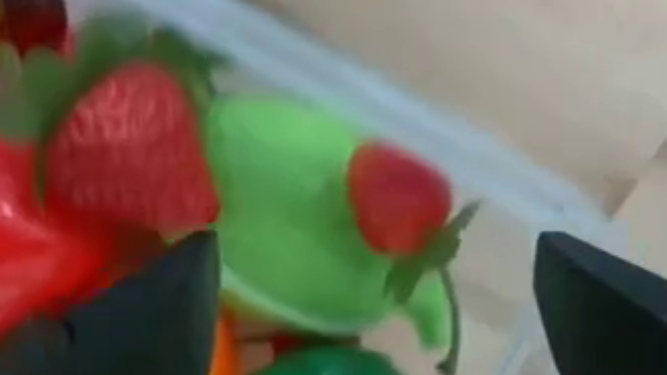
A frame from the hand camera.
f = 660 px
[request] can u tell if the produce at x=126, y=213 is left or right of gripper
[A] left [B] right
[reply] [A]
[request] if the hand moves 5cm straight ahead, does it still fall short of the produce at x=126, y=213
[A] No [B] Yes
[reply] [A]
